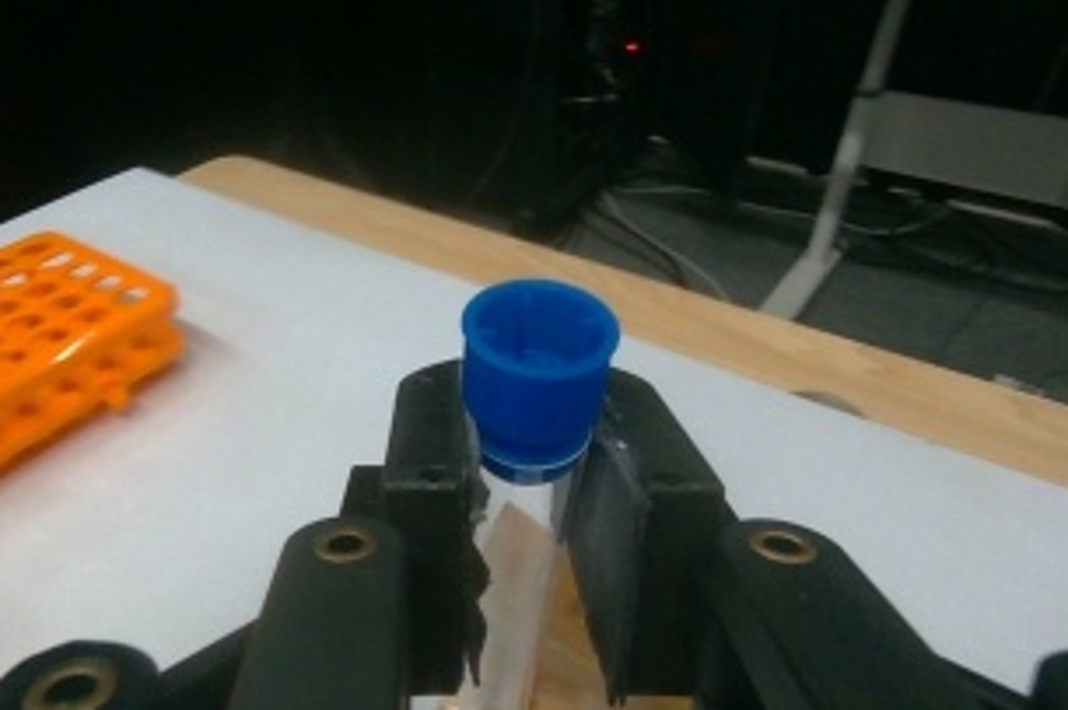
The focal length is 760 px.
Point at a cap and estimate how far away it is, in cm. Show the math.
Location: (541, 327)
Edges: (541, 281), (541, 470)
Size in the image = 470 - 281 = 189 px
True size ≈ 1.8 cm
Distance = focal length × true size / size in the image = 760 × 1.8 / 189 = 7.2 cm
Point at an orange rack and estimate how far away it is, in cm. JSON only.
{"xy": [26, 344], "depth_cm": 35.3}
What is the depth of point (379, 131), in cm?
162.7
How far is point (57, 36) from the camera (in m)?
1.15
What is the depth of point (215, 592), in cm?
30.0
